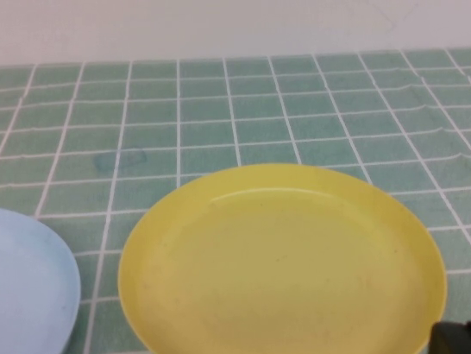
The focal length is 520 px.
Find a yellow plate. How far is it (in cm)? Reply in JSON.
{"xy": [279, 276], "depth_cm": 32.1}
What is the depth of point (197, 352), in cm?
27.9
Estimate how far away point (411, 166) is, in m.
0.41
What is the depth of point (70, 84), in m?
0.48
